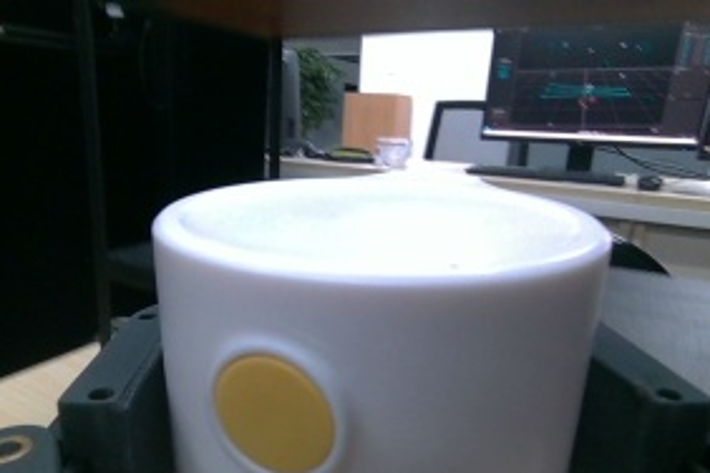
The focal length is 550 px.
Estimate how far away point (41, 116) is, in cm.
133.9
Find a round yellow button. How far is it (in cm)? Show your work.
Position in the image: (275, 408)
Endpoints: (226, 367), (320, 461)
Apparent span = √((320 - 226)² + (461 - 367)²) = 133 px
Real span ≈ 1.5 cm
Depth = focal length × real span / apparent span = 550 × 1.5 / 133 = 6.2 cm
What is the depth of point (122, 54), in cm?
148.3
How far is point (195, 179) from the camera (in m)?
1.691
